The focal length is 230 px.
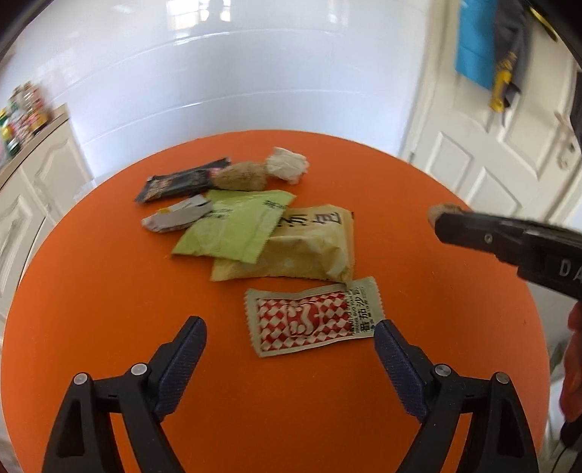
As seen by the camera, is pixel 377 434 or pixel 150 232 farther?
pixel 150 232

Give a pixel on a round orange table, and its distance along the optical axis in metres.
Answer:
[99, 295], 0.156 metres

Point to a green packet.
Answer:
(235,227)

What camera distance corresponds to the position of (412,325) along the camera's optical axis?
15.9cm

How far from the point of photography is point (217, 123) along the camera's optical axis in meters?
0.90

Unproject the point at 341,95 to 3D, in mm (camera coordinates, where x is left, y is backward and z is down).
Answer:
(-237, -966, -668)

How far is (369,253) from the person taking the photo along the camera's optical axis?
202 mm

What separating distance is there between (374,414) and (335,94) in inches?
45.48

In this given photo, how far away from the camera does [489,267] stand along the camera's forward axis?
0.20 meters

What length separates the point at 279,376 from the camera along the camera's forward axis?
0.13 m

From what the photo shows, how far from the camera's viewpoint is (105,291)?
0.16 m

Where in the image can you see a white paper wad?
[288,165]

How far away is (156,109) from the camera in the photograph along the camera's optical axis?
2.463ft

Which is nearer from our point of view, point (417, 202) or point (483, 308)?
point (483, 308)

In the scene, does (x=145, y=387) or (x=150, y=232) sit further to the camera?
(x=150, y=232)

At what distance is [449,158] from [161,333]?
132.6cm

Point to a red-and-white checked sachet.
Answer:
(312,317)

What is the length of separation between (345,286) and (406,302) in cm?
5.6

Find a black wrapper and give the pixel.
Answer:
[178, 181]

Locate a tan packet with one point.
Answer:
[310, 246]

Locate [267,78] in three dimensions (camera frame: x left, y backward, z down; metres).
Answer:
(0.094, -0.822, -0.653)

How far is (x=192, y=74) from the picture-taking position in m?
0.71

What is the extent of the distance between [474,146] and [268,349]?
120.2cm
